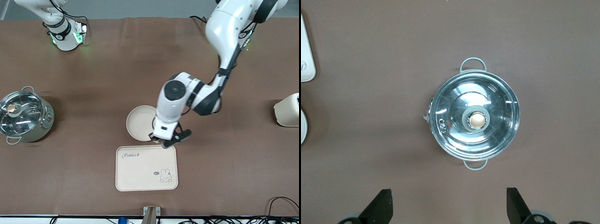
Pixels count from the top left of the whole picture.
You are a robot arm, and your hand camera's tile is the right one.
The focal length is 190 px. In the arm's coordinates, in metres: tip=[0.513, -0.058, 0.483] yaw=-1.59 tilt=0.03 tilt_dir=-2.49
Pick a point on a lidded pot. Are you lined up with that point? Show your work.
Lidded pot: at (474, 121)
Where the gripper would land: (455, 121)
Gap right in the picture: about 0.047 m
Gap up in the picture: about 0.018 m
Picture right, in the arm's axes = (cos(yaw), sin(yaw)) = (cos(-1.59), sin(-1.59)) = (-0.019, -1.000)
Picture up, in the arm's axes = (-sin(yaw), cos(yaw)) = (1.000, -0.019)
Move = gap right * picture right + gap up * picture up = 0.047 * (-0.019, -1.000) + 0.018 * (1.000, -0.019) = (0.017, -0.047) m
Target = tip + move = (0.513, -0.058) + (0.017, -0.047) = (0.530, -0.105) m
Length of the move = sqrt(0.017^2 + (-0.047)^2) = 0.050 m
Lined up (within 0.02 m)? 0.050 >= 0.02, so no
